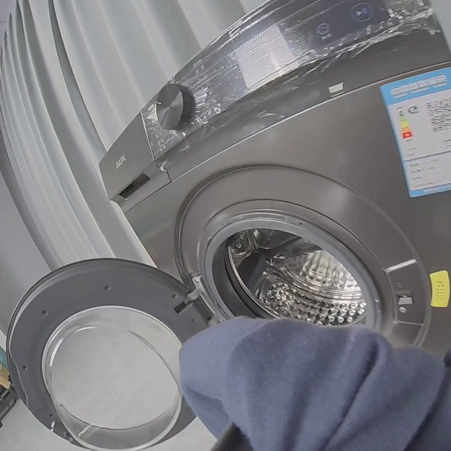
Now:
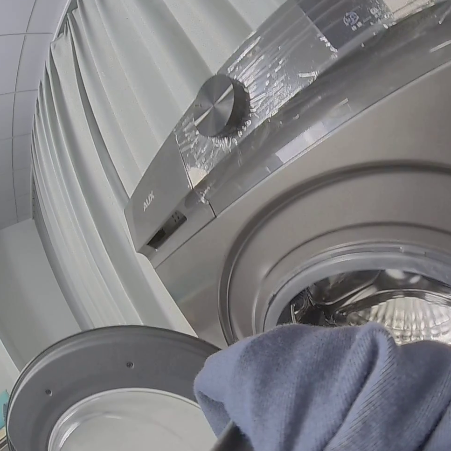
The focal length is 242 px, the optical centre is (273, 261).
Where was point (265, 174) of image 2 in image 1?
[203, 159]
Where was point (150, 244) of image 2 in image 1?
[121, 194]
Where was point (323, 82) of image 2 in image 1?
[240, 105]
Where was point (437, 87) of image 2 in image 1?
[313, 119]
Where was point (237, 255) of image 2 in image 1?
[186, 209]
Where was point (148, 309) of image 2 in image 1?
[118, 242]
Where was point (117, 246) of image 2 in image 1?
[86, 184]
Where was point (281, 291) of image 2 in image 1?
[215, 236]
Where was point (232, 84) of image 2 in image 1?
[181, 92]
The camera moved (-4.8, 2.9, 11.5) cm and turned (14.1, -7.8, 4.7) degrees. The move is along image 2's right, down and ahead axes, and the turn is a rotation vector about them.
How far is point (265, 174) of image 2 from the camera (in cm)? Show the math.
Match in image 1: (203, 159)
Lens distortion: too large to triangulate
Depth ~ 21.3 cm
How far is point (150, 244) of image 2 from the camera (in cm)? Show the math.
Match in image 1: (121, 194)
Lens distortion: too large to triangulate
Depth ~ 36.1 cm
